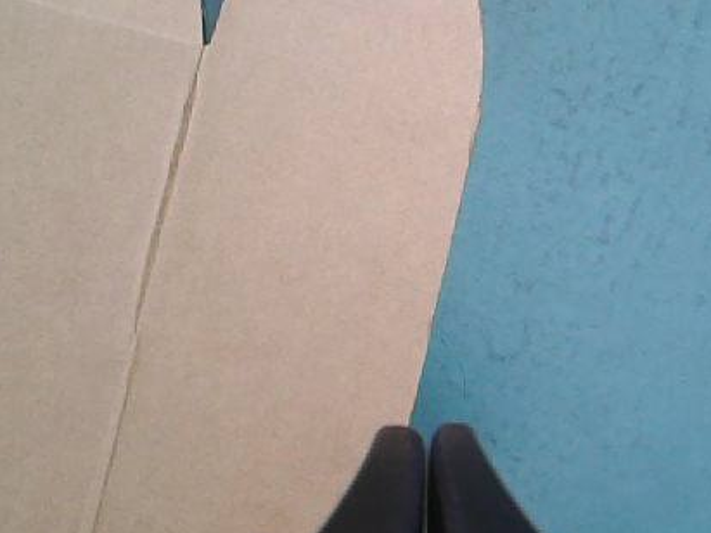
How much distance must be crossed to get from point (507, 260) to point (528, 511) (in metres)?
0.089

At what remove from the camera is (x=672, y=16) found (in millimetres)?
314

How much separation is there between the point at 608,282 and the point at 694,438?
0.063m

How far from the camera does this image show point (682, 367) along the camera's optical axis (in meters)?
0.303

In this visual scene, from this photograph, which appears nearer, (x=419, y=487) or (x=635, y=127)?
(x=419, y=487)

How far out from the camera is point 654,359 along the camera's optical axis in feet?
0.995

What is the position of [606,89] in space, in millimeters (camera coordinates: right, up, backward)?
(93, 66, -311)

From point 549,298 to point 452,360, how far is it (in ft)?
0.137

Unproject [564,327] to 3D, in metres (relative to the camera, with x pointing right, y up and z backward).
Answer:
(0.075, -0.022, -0.304)

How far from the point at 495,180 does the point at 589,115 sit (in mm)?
43

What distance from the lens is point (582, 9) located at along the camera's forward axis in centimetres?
31.4

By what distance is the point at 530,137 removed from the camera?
1.017 ft

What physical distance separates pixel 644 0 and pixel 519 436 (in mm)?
168

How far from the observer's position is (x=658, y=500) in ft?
0.980

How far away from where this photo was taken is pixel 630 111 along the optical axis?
1.019 feet

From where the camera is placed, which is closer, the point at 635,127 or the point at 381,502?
the point at 381,502

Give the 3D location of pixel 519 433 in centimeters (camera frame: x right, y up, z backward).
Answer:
(5.8, -5.9, -30.1)

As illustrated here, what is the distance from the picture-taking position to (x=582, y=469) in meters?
0.300

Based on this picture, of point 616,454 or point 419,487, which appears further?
point 616,454

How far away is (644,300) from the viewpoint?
305mm
